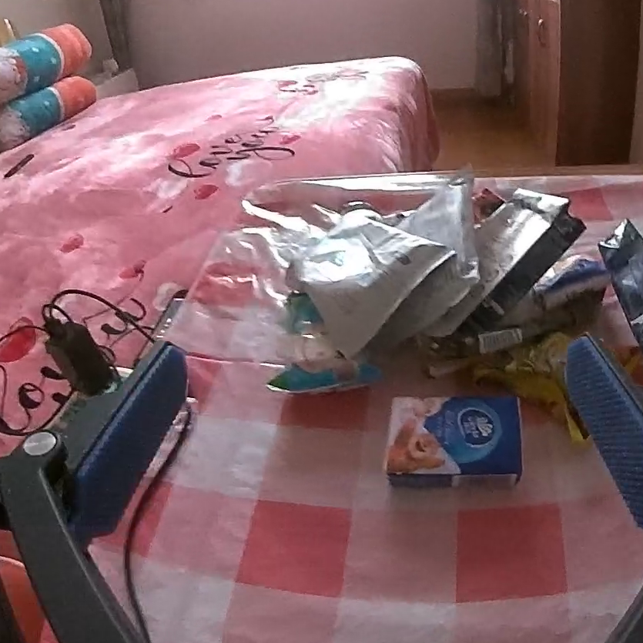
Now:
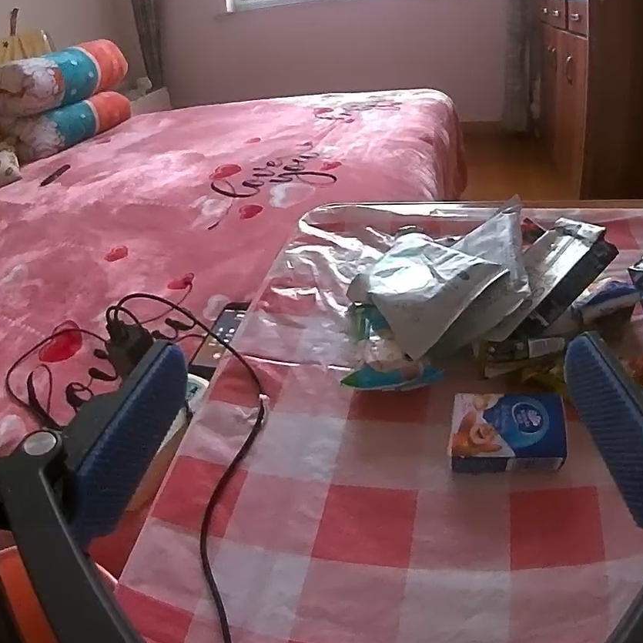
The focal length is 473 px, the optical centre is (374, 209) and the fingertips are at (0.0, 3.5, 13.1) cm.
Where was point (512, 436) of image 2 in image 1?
[457, 449]
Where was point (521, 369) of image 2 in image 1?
[472, 366]
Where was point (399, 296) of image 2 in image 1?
[332, 284]
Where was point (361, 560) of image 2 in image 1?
[289, 587]
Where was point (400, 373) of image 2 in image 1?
[333, 373]
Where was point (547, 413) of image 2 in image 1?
[500, 421]
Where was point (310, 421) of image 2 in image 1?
[239, 427]
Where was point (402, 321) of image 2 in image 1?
[334, 313]
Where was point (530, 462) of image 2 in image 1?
[478, 479]
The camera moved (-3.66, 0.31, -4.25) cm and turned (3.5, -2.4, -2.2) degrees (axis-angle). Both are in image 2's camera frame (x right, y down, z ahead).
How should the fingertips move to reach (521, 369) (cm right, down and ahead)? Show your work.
Match in image 1: (472, 366)
Lens distortion: too large to triangulate
Depth ≈ 32.2 cm
Right of the camera ≈ 10.8 cm
Down from the camera ≈ 11.7 cm
From the fingertips = (right, down, depth) - fingertips = (10.8, 11.7, 32.2) - (0.0, 3.5, 13.1) = (10.8, 8.2, 19.1) cm
Between the fingers? no
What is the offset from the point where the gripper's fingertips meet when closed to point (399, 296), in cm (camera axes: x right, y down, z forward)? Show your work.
Match in image 1: (332, 284)
Lens distortion: small
Without the rotation = (332, 284) rotated by (-3.5, 2.4, 2.2) degrees = (348, 312)
Shift in x = 348 - 399 = -51 px
Pixels from centre = 348 - 374 = -26 px
Depth = (focal length × move right - pixels from centre × move ahead) / shift = (473 × (-3.66) - (-26) × (-4.25)) / (-51) = (-1731.18 - 110.5) / (-51) = -1841.68 / (-51) = 36.1 cm
Right of the camera = (x - centre x) × depth / focal length = (399 - 374) × 36.1 / 473 = 1.9 cm
Down from the camera = (y - centre y) × depth / focal length = (296 - 209) × 36.1 / 473 = 6.6 cm
From the fingertips = (right, down, depth) - fingertips = (1.9, 6.6, 36.1) - (0.0, 3.5, 13.1) = (1.9, 3.1, 23.0) cm
Between the fingers? no
